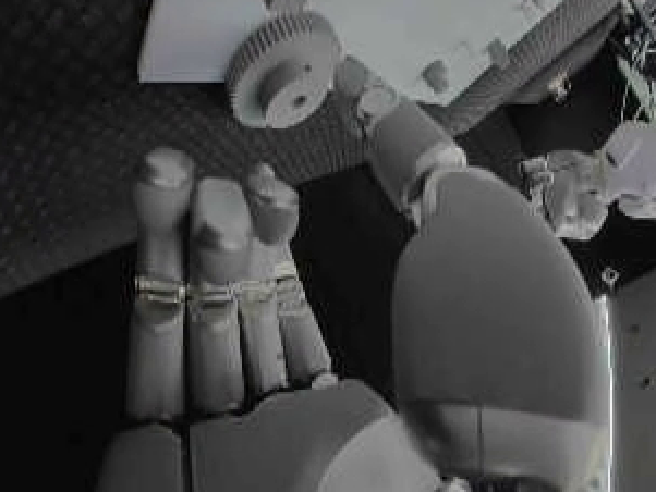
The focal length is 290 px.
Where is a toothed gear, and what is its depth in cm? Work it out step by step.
Pixel: (284, 66)
Opposite edges: (237, 118), (329, 26)
Apparent size = √((329 - 237)² + (118 - 26)²) = 130 px
Actual size ≈ 5.6 cm
Depth = focal length · actual size / apparent size = 290 · 5.6 / 130 = 12.5 cm
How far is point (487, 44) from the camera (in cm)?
27.0
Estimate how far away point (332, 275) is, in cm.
71.9
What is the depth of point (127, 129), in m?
0.12
